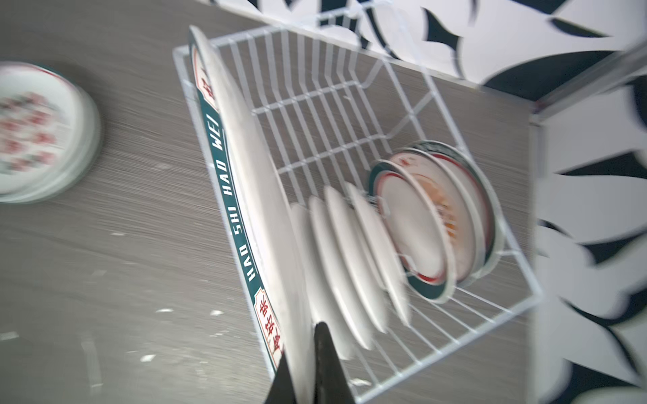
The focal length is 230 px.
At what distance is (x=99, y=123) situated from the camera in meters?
0.367

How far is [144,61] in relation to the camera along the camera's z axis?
0.428 metres

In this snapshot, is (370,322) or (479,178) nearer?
(370,322)

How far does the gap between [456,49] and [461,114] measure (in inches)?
4.58

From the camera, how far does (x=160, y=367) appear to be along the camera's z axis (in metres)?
0.326

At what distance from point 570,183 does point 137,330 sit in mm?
785

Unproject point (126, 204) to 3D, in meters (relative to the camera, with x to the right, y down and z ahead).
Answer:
(-0.302, 0.001, 0.369)

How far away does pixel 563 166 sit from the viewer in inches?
17.51

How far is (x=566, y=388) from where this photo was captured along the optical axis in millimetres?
374

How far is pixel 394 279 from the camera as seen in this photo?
221mm

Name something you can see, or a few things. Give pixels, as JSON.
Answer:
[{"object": "large green-rimmed plate", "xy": [245, 158]}, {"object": "white wire dish rack", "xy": [333, 87]}]

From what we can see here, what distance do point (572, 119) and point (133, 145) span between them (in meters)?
0.831

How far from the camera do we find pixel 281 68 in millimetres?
448

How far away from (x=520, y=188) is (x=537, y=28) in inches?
10.06

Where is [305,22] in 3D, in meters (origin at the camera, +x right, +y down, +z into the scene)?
(-0.013, -0.352, 0.469)

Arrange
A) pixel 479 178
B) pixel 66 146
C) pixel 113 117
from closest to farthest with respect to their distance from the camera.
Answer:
1. pixel 479 178
2. pixel 66 146
3. pixel 113 117

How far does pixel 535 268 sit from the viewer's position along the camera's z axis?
43.4cm

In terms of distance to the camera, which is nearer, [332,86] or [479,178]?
[479,178]
